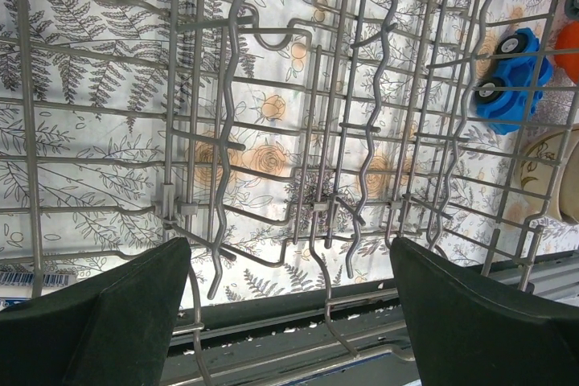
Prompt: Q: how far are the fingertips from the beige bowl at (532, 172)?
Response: approximately 0.36 m

